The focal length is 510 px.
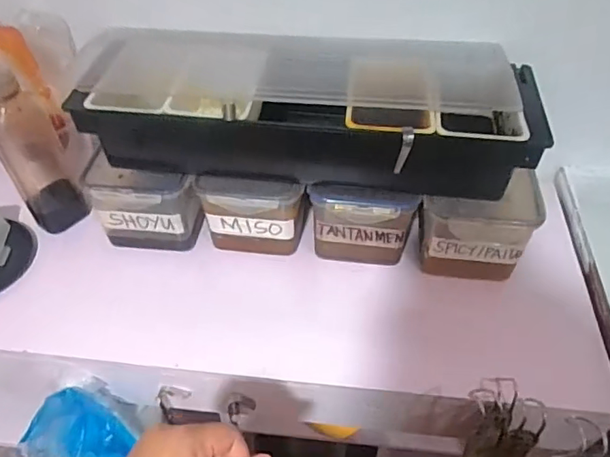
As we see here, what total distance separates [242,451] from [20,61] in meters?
0.516

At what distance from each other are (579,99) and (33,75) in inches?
27.56

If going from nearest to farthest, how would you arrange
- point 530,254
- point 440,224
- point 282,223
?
1. point 440,224
2. point 282,223
3. point 530,254

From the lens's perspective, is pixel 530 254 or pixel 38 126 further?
pixel 530 254

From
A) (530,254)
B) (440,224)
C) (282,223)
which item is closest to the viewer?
(440,224)

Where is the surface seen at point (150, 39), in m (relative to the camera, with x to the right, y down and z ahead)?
(-0.187, -0.229, 0.619)

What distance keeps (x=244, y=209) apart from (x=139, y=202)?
0.116 meters

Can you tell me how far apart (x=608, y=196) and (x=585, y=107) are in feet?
0.404

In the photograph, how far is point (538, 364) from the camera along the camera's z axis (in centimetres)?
60.9

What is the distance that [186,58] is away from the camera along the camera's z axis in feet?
1.938

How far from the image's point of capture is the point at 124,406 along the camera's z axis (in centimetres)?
64.6

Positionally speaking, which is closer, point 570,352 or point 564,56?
point 570,352

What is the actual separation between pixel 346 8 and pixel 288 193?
36.8 cm

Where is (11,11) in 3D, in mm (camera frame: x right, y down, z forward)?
(-354, -263, 618)

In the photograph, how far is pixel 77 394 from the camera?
21.95 inches

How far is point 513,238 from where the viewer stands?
548mm

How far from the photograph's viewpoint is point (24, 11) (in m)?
0.617

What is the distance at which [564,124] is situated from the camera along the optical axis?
0.711 meters

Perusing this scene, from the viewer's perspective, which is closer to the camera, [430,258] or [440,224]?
[440,224]

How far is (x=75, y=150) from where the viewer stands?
27.77 inches

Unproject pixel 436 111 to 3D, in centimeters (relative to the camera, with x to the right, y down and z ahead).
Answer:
(13.1, -11.7, 51.1)

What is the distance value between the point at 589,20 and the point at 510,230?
1.059ft

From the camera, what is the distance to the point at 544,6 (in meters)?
0.680
